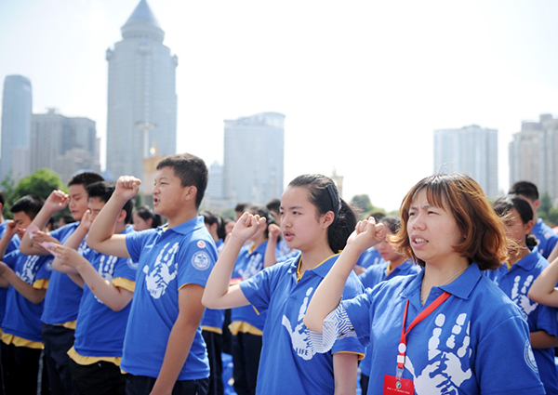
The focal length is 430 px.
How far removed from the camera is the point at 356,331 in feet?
5.54

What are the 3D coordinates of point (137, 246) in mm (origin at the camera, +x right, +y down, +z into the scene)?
(-908, 316, 2760)

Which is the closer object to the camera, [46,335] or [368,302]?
[368,302]

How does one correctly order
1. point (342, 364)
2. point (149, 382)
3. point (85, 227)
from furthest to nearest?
point (85, 227) → point (149, 382) → point (342, 364)

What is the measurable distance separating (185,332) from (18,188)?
28825mm

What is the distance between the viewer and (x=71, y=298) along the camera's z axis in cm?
333

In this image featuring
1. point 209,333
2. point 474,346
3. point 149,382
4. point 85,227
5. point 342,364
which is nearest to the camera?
point 474,346

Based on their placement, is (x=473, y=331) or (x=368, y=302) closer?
(x=473, y=331)

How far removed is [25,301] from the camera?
389 centimetres

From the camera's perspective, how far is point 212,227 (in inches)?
226

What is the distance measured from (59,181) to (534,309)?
30.4 meters

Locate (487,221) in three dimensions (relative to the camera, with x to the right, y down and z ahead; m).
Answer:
(0.71, 0.08, 1.47)

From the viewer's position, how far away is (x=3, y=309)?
14.5ft

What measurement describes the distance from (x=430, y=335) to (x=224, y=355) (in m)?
5.54

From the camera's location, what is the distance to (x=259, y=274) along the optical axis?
212cm

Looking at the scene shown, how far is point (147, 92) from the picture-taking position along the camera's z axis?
58.6m

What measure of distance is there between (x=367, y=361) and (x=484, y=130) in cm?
4509

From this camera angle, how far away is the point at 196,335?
8.00ft

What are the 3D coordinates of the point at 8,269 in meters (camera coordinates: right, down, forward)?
(-2.36, 0.62, 3.76)

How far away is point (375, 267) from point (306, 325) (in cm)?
218

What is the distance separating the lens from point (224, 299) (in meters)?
2.06

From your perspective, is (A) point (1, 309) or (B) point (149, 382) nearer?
(B) point (149, 382)

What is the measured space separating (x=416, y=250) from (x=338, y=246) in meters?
0.61
